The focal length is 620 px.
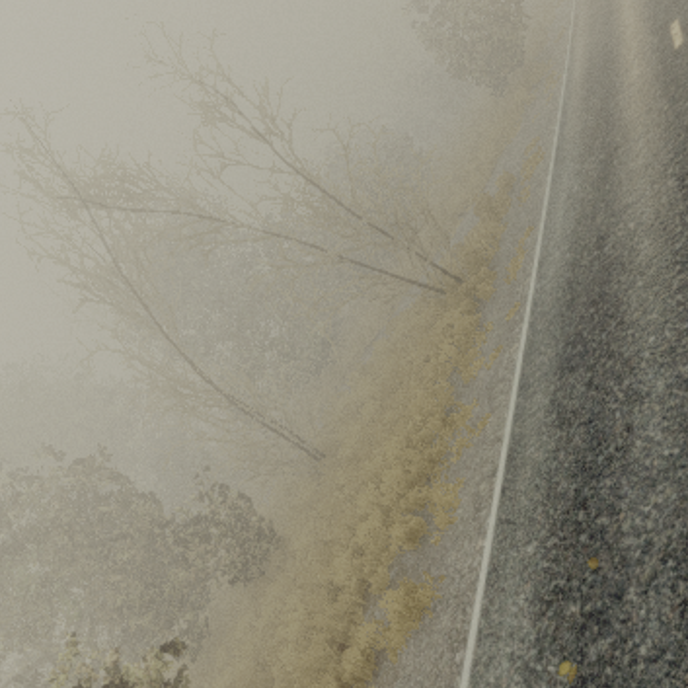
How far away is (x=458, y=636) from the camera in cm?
726

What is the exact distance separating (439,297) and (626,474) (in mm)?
10436

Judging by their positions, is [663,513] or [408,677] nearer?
[663,513]

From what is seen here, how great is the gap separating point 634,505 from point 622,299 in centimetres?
319

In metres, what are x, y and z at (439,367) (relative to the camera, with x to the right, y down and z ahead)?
(2.04, 0.51, 13.48)

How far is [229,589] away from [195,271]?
13.6 m

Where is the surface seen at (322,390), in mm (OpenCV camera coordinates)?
(-995, 2114, 28029)

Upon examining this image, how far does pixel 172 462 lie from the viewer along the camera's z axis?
3260cm

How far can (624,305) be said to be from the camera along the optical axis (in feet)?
25.3

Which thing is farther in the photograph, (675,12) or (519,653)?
(675,12)

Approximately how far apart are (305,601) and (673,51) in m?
12.4

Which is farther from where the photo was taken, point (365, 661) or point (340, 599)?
point (340, 599)

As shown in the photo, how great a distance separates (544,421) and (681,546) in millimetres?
3216

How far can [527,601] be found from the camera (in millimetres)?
6159

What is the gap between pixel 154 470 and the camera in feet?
113

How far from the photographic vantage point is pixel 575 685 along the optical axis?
4947mm

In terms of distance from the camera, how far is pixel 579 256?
10015 mm

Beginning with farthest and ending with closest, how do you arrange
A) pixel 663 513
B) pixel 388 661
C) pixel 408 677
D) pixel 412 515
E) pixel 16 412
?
pixel 16 412 > pixel 412 515 > pixel 388 661 > pixel 408 677 > pixel 663 513

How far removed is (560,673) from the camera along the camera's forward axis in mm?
5149

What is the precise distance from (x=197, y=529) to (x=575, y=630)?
1325 cm

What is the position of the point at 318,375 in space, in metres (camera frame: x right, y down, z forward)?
(-1.24, 1.50, 29.73)

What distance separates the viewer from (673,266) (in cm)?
722

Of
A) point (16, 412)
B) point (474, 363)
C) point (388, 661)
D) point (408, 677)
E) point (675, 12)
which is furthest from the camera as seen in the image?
point (16, 412)
